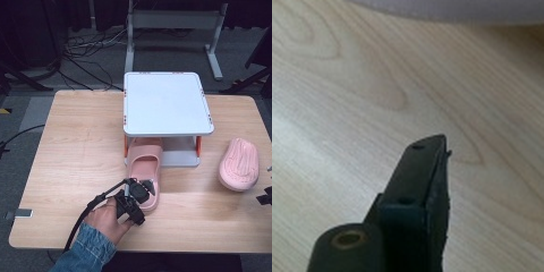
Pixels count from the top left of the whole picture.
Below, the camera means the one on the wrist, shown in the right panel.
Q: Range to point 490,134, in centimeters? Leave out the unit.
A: 16.8
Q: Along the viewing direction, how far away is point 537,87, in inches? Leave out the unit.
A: 6.5
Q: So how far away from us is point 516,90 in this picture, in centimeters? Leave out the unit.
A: 16.6
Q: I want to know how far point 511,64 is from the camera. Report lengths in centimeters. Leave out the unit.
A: 16.6
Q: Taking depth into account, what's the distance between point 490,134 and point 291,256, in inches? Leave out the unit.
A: 3.9
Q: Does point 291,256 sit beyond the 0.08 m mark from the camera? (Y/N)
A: Y
